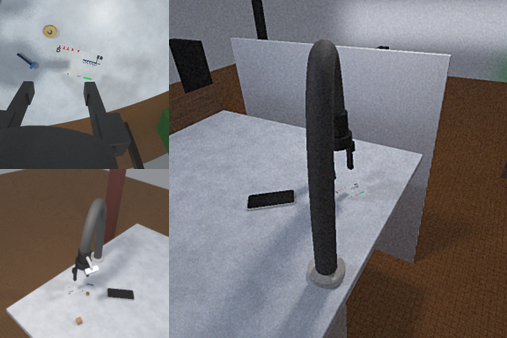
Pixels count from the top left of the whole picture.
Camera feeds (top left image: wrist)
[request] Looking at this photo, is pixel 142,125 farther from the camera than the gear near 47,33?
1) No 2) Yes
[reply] 2
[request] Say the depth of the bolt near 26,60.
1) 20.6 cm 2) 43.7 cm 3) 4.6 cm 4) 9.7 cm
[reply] 1
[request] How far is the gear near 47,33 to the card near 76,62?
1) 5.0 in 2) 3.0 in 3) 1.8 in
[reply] 2
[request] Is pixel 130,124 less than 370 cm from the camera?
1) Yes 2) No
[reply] 1
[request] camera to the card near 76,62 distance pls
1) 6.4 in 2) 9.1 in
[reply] 2
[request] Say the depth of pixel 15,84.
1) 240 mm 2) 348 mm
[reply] 1
